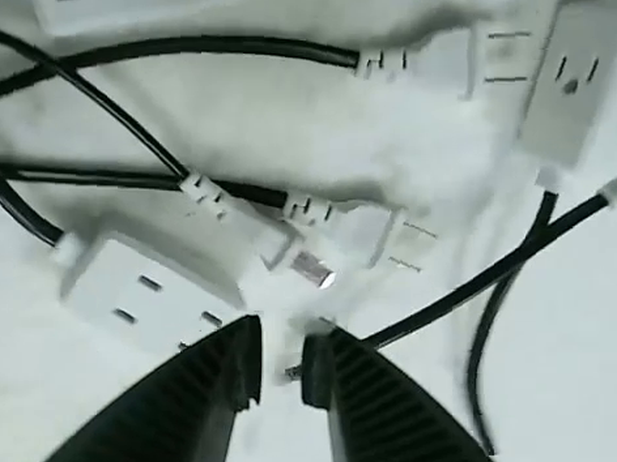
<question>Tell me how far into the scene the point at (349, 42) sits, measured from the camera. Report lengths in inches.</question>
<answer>Approximately 7 inches.</answer>
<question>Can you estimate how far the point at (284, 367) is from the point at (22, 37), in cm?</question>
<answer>About 14 centimetres, straight-line.</answer>
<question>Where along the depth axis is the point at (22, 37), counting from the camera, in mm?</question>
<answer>Close to 151 millimetres.</answer>
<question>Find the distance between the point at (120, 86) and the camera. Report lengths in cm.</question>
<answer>Roughly 16 centimetres.</answer>
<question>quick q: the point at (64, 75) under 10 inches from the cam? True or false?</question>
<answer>True.</answer>
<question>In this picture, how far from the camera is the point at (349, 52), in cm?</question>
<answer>It's about 18 centimetres away.</answer>
